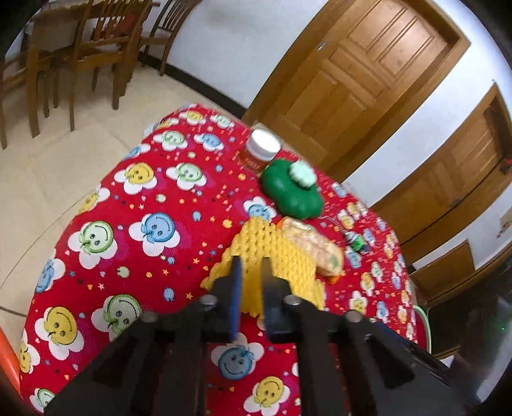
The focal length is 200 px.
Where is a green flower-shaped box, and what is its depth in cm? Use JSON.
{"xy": [296, 201], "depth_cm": 22.5}
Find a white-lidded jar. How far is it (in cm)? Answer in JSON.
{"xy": [262, 148], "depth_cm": 22.2}
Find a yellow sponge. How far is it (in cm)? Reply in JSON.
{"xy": [258, 240], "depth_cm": 15.1}
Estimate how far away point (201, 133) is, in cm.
24.2
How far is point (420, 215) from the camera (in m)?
1.540
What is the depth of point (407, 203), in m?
1.533
